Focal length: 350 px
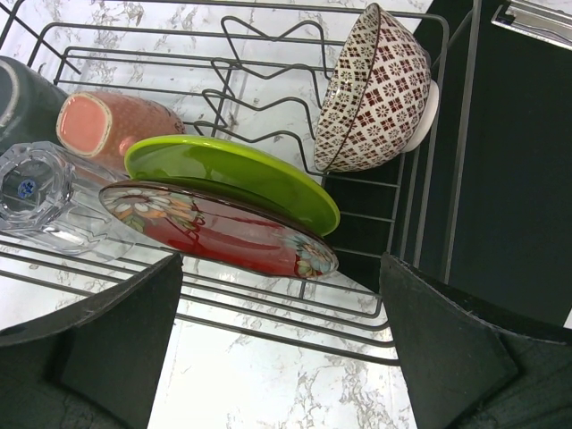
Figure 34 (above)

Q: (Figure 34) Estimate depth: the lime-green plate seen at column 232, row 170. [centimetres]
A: 19.0 centimeters
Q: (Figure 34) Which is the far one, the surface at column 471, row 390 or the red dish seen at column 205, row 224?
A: The red dish seen at column 205, row 224
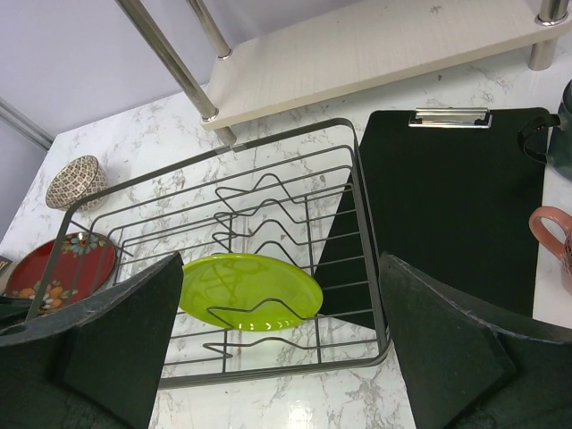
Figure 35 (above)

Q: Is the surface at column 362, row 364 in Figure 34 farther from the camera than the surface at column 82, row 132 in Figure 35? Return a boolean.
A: False
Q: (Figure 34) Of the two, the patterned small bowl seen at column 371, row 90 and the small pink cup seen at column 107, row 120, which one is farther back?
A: The small pink cup
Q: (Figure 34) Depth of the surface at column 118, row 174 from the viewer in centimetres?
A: 26.9 centimeters
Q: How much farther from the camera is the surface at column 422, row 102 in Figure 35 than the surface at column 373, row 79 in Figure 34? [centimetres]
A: 29.6 centimeters
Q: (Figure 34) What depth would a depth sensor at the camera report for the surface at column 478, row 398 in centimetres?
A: 7.5 centimeters
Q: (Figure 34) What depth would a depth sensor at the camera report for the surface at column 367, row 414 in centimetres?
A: 27.0 centimeters
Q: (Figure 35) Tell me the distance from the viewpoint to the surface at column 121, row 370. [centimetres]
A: 9.4 centimeters
